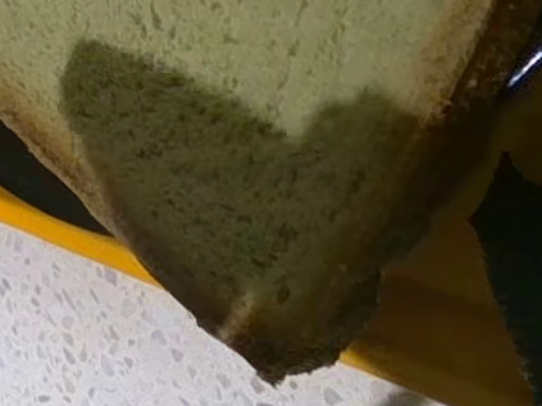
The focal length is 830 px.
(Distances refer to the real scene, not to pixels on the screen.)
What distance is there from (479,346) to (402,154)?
0.158 ft

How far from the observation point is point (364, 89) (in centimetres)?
11.0

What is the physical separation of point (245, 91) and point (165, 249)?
2.8cm

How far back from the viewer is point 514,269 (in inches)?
4.64

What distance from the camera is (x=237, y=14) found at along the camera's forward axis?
123mm

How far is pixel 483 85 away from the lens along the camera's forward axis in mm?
108

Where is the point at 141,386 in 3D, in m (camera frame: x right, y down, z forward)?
(-0.032, 0.045, 0.202)

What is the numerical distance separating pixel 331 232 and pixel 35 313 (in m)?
0.130

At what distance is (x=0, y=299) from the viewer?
0.227 m

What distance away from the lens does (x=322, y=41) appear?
0.114 meters

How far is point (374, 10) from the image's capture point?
0.109m

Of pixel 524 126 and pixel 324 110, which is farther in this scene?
pixel 524 126

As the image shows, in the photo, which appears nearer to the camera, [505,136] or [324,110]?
[324,110]

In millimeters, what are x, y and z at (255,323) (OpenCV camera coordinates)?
(-2, 17, 120)

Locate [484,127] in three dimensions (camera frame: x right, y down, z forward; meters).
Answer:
(0.027, -0.010, 0.116)

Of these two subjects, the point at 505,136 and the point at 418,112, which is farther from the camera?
the point at 505,136

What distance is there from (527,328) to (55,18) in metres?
0.091

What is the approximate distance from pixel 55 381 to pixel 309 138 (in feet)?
0.444

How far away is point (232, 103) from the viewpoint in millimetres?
124

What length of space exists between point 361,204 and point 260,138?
1.9 cm

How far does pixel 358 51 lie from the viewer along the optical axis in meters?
0.111
